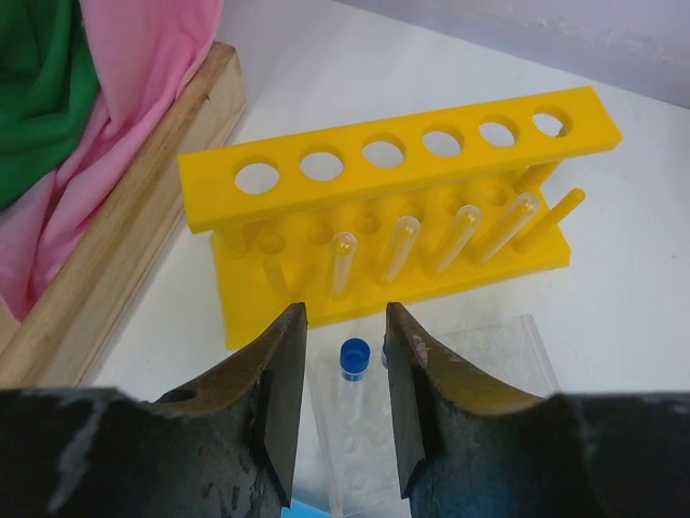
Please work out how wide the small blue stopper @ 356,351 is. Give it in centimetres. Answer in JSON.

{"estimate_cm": 1.2}

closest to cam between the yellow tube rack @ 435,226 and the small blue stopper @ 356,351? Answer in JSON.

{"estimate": "small blue stopper"}

